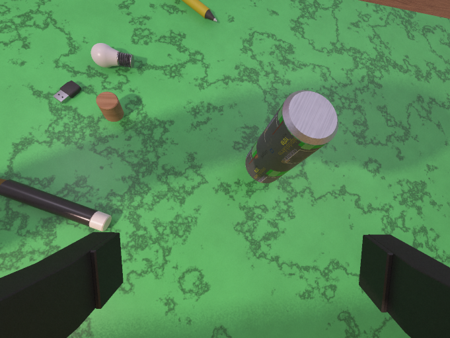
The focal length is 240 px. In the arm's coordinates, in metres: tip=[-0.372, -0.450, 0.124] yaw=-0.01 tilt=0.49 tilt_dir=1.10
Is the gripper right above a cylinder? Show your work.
Cylinder: at (110, 106)
Going straight down, the gripper lands at: (203, 251)
Gap right in the image: about -0.116 m
Gap up in the image: about 0.158 m
Image right, in the arm's axes = (cos(yaw), sin(yaw)) = (cos(-0.01), sin(-0.01)) = (1.000, -0.010)
Image up, in the arm's axes = (-sin(yaw), cos(yaw)) = (0.010, 1.000)
Move = gap right * image right + gap up * image up = -0.116 * (1.000, -0.010) + 0.158 * (0.010, 1.000) = (-0.114, 0.159) m
Target = tip + move = (-0.372, -0.450) + (-0.114, 0.159) = (-0.486, -0.291) m
Length of the move = sqrt((-0.114)^2 + 0.159^2) = 0.196 m
Lined up (within 0.02 m)? 0.196 >= 0.02, so no
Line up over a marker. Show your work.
Marker: at (54, 204)
Going straight down, the gripper lands at: (203, 251)
Gap right in the image: about -0.154 m
Gap up in the image: about 0.045 m
Image right, in the arm's axes = (cos(yaw), sin(yaw)) = (cos(-0.01), sin(-0.01)) = (1.000, -0.010)
Image up, in the arm's axes = (-sin(yaw), cos(yaw)) = (0.010, 1.000)
Move = gap right * image right + gap up * image up = -0.154 * (1.000, -0.010) + 0.045 * (0.010, 1.000) = (-0.154, 0.047) m
Target = tip + move = (-0.372, -0.450) + (-0.154, 0.047) = (-0.526, -0.403) m
Length of the move = sqrt((-0.154)^2 + 0.047^2) = 0.161 m
Lined up to begin with (within 0.02 m)? 0.161 >= 0.02, so no
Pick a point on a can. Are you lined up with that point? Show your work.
Can: at (292, 135)
Going straight down, the gripper lands at: (203, 251)
Gap right in the image: about 0.059 m
Gap up in the image: about 0.095 m
Image right, in the arm's axes = (cos(yaw), sin(yaw)) = (cos(-0.01), sin(-0.01)) = (1.000, -0.010)
Image up, in the arm's axes = (-sin(yaw), cos(yaw)) = (0.010, 1.000)
Move = gap right * image right + gap up * image up = 0.059 * (1.000, -0.010) + 0.095 * (0.010, 1.000) = (0.060, 0.094) m
Target = tip + move = (-0.372, -0.450) + (0.060, 0.094) = (-0.312, -0.356) m
Length of the move = sqrt(0.060^2 + 0.094^2) = 0.112 m
Lined up (within 0.02 m)? 0.112 >= 0.02, so no
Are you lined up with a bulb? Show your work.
Bulb: at (110, 56)
Going straight down, the gripper lands at: (203, 251)
Gap right in the image: about -0.127 m
Gap up in the image: about 0.233 m
Image right, in the arm's axes = (cos(yaw), sin(yaw)) = (cos(-0.01), sin(-0.01)) = (1.000, -0.010)
Image up, in the arm's axes = (-sin(yaw), cos(yaw)) = (0.010, 1.000)
Move = gap right * image right + gap up * image up = -0.127 * (1.000, -0.010) + 0.233 * (0.010, 1.000) = (-0.125, 0.234) m
Target = tip + move = (-0.372, -0.450) + (-0.125, 0.234) = (-0.497, -0.216) m
Length of the move = sqrt((-0.125)^2 + 0.234^2) = 0.265 m
Lined up (within 0.02 m)? 0.265 >= 0.02, so no
